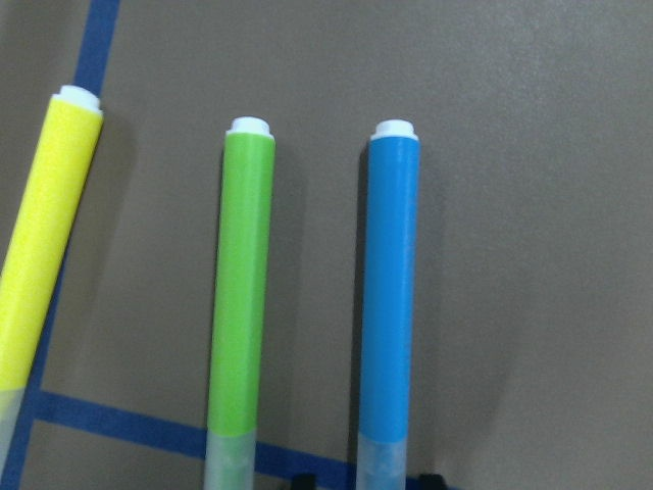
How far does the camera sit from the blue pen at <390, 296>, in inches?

5.6 inches

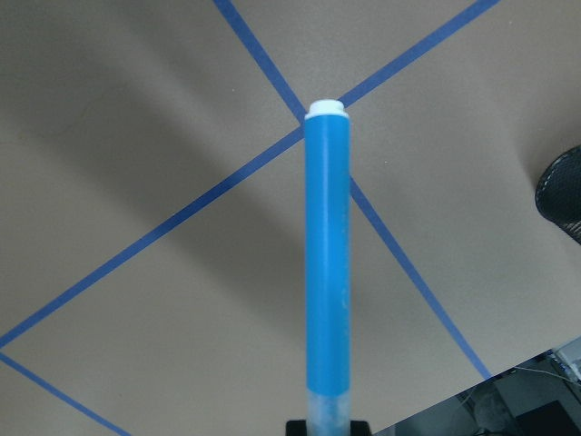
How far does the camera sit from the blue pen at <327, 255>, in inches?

4.6 inches

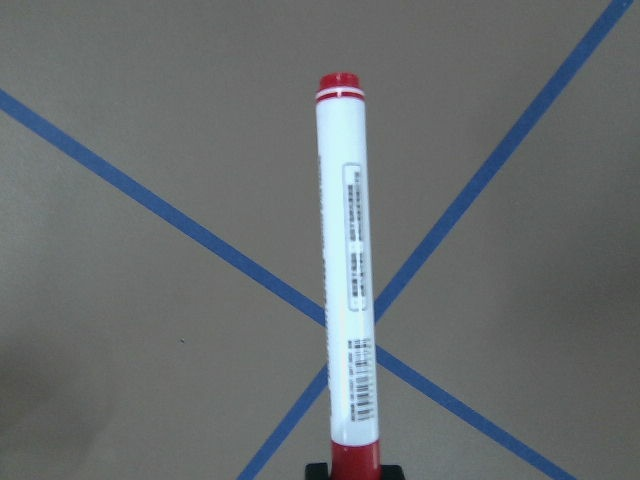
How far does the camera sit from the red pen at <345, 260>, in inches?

5.2 inches

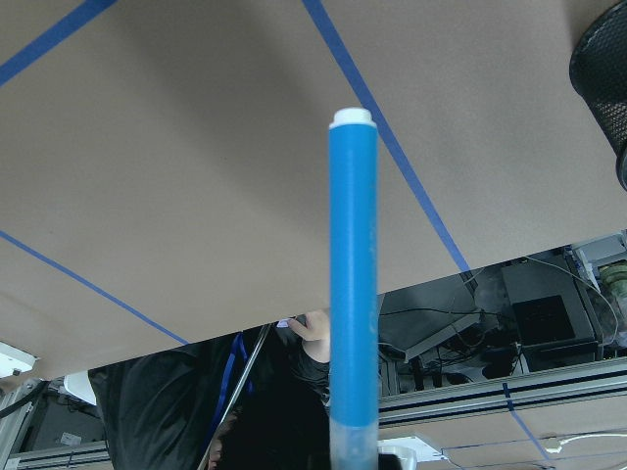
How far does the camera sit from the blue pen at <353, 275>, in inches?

4.5 inches

